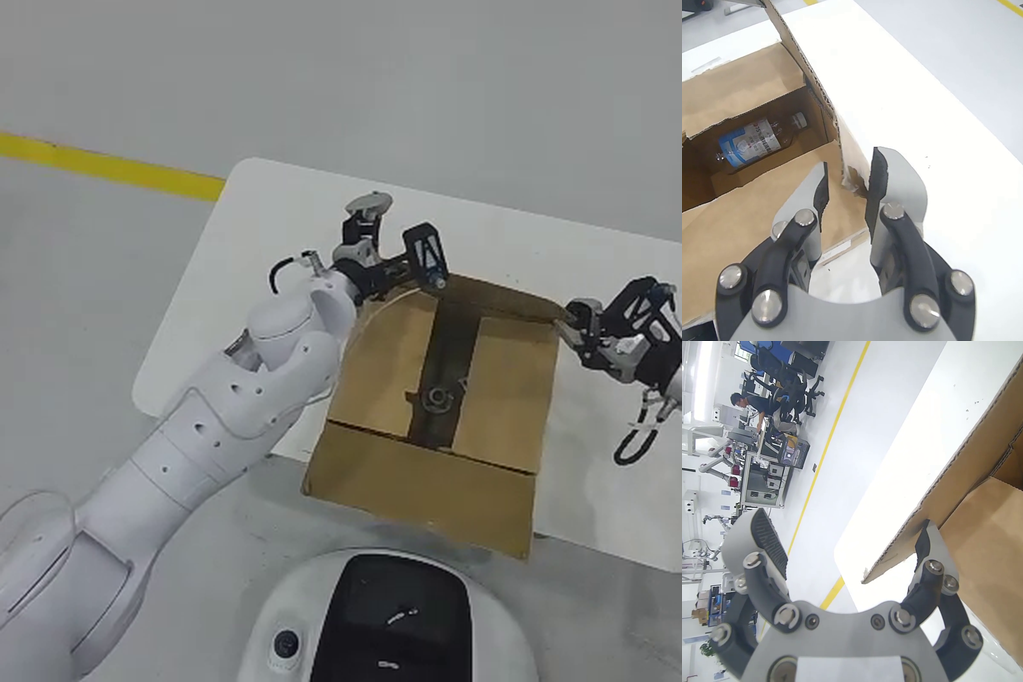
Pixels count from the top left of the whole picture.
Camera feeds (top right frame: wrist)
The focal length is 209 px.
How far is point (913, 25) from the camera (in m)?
1.541
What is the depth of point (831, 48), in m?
0.549
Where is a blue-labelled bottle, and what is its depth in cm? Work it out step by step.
Pixel: (753, 144)
Edge pixels: (715, 159), (805, 118)
Apparent size = sqrt((805 - 715)**2 + (159 - 118)**2) = 99 px
Real size ~ 18.0 cm
Distance = focal length * real size / apparent size = 209 * 18.0 / 99 = 38.0 cm
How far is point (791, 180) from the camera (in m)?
0.217
